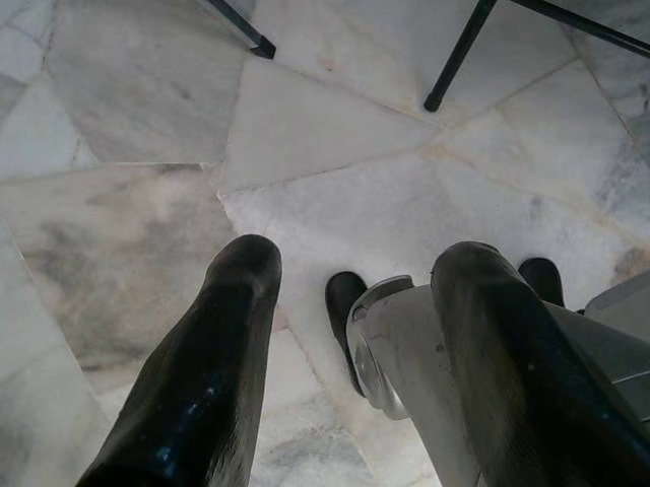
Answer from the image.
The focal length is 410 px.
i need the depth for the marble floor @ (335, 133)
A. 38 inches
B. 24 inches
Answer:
B
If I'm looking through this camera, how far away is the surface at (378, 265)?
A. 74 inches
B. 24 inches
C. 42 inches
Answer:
B
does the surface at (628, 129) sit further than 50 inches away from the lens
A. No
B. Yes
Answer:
A
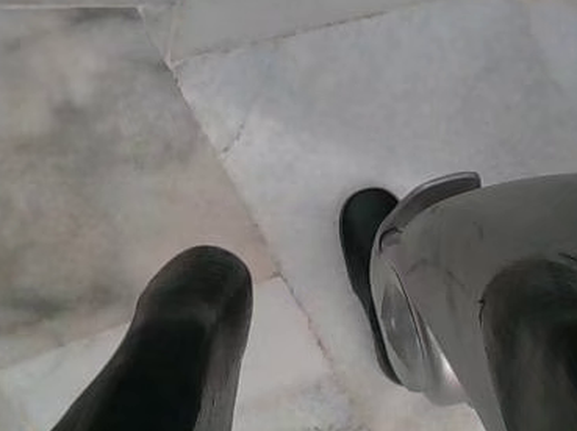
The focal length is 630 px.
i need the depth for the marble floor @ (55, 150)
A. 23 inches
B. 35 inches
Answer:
A
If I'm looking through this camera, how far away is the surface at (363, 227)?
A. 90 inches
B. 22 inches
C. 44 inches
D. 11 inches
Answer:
B
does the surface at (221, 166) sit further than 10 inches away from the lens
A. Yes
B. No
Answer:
A
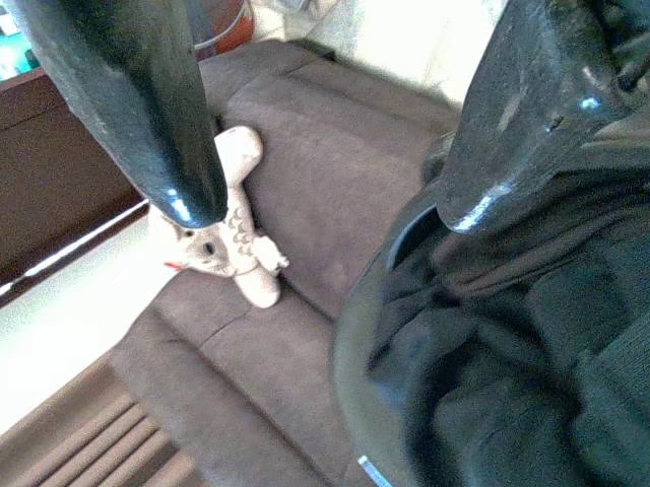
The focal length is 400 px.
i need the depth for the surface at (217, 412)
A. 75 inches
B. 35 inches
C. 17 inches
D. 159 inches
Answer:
B
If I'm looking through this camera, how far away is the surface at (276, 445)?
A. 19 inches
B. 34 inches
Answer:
B
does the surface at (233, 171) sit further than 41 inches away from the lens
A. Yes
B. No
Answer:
B
